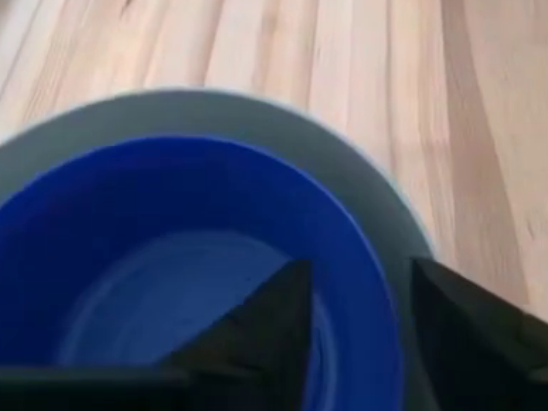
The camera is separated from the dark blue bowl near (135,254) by 18 cm.
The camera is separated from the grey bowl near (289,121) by 16 cm.
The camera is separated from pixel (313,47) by 24 cm.
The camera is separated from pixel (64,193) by 16 cm.
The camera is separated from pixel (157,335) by 18 cm.
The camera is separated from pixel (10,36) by 27 cm.
